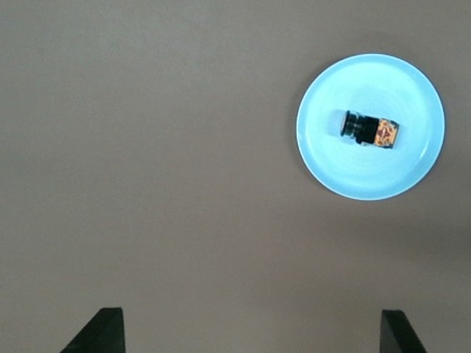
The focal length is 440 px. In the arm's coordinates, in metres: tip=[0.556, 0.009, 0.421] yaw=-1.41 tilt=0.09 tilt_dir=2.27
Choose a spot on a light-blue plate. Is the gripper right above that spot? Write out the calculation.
Light-blue plate: pixel (370, 84)
Spot straight below the gripper: (296, 172)
Offset right in the image ≈ 0.096 m
Offset up in the image ≈ 0.113 m
Image right, in the arm's axes = (cos(yaw), sin(yaw)) = (cos(-1.41), sin(-1.41)) = (0.160, -0.987)
Image up, in the arm's axes = (-sin(yaw), cos(yaw)) = (0.987, 0.160)
Move = offset right × image right + offset up × image up = 0.096 × (0.160, -0.987) + 0.113 × (0.987, 0.160) = (0.127, -0.077) m
New position = tip + move = (0.556, 0.009) + (0.127, -0.077) = (0.683, -0.068) m
Distance to move = √(0.127² + (-0.077)²) = 0.149 m
Lined up (within 0.02 m)? 0.149 ≥ 0.02, so no
